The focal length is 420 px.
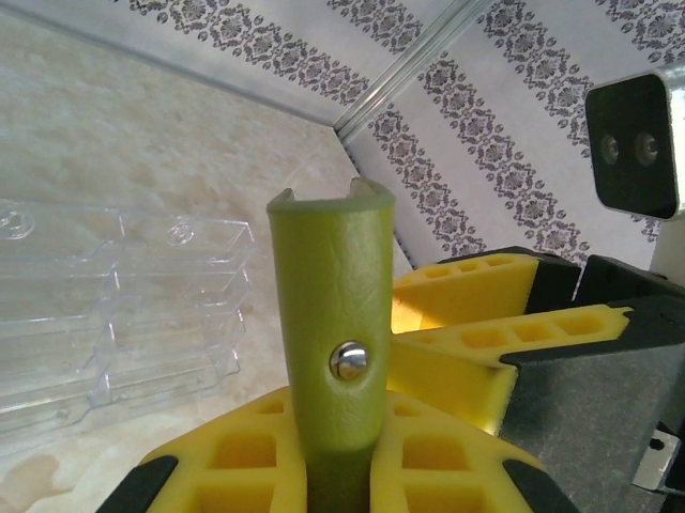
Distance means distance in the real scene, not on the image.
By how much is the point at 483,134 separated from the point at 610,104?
2.096 feet

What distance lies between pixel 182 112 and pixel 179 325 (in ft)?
0.958

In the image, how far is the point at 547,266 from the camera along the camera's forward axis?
0.153 metres

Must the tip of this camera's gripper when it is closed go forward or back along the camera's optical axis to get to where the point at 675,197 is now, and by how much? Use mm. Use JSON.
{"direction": "forward", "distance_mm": 21}

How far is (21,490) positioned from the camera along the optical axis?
0.228 m

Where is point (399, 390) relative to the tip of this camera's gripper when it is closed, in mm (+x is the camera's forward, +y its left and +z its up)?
(15, -16, 0)

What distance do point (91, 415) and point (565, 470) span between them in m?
0.278

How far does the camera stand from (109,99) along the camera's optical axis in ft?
1.435

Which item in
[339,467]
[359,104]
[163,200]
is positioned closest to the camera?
[339,467]

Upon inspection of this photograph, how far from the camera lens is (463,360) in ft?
0.312

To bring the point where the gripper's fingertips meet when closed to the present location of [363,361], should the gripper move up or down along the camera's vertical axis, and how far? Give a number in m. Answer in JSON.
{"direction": "up", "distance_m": 0.019}

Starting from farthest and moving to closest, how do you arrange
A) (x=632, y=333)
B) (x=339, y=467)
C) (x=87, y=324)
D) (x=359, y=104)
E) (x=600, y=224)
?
(x=359, y=104)
(x=600, y=224)
(x=87, y=324)
(x=632, y=333)
(x=339, y=467)

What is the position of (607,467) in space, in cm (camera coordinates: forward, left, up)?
(9.6, -6.3, -4.8)

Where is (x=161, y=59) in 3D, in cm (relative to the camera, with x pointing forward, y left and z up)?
(56.1, 23.4, 27.0)

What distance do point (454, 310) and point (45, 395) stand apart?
254mm

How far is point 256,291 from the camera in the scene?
1.428ft

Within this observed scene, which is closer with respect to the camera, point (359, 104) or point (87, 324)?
point (87, 324)

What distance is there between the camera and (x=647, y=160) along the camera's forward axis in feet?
0.399

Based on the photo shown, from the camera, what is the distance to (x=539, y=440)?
0.307ft

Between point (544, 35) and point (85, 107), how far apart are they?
2.170ft

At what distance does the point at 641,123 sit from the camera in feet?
0.395

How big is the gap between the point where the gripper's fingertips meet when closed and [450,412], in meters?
0.026

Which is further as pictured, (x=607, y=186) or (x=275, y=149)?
(x=275, y=149)

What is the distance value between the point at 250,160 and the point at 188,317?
27.1 cm

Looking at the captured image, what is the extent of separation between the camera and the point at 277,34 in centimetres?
61.9

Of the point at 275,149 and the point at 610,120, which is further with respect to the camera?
the point at 275,149

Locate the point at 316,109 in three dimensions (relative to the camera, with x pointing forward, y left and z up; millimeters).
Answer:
(805, 37, 289)
